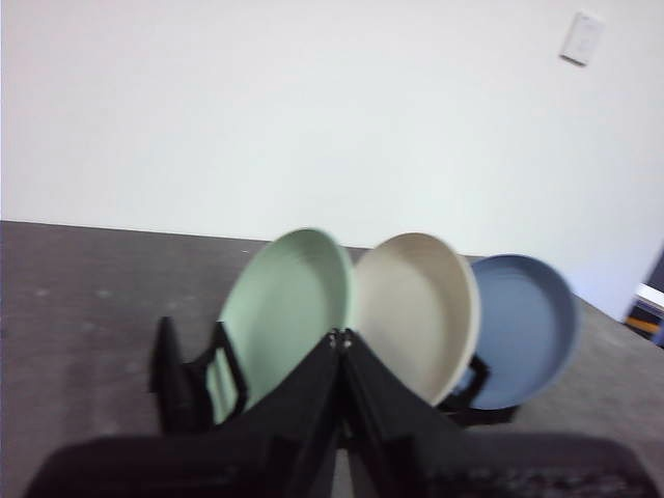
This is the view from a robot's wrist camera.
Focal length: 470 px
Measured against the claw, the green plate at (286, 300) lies left.
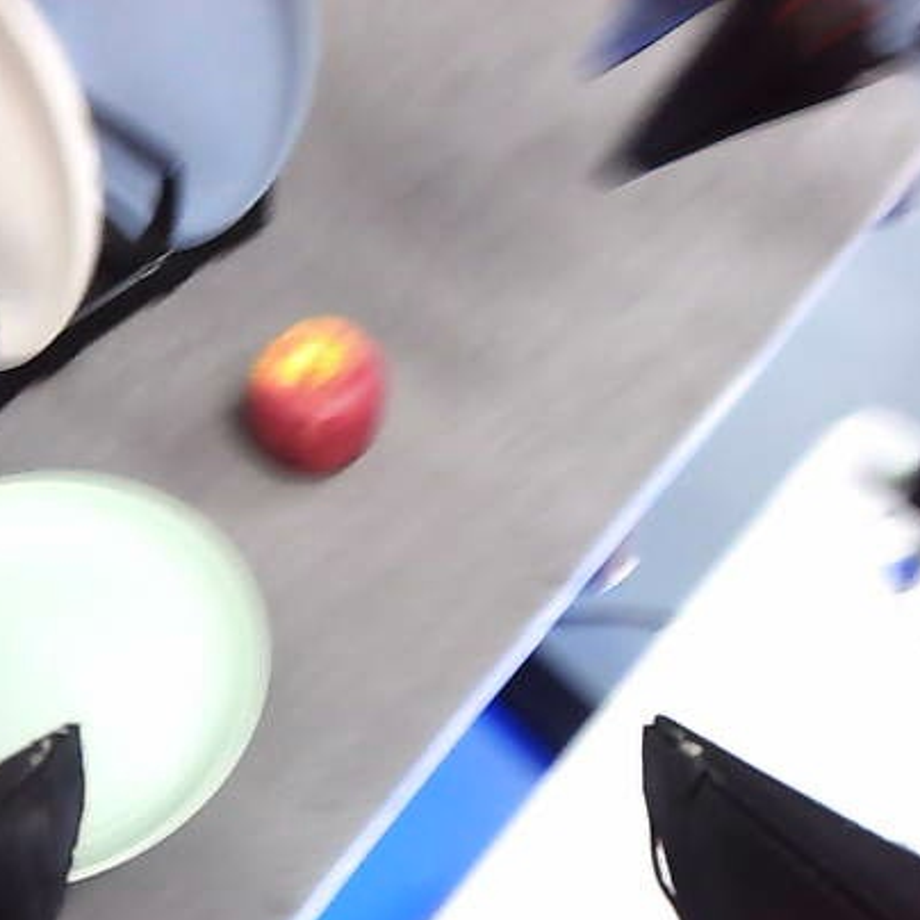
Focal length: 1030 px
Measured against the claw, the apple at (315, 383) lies left.
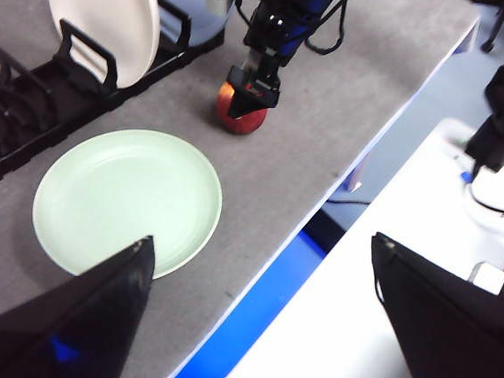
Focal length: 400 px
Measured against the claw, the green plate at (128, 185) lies left.
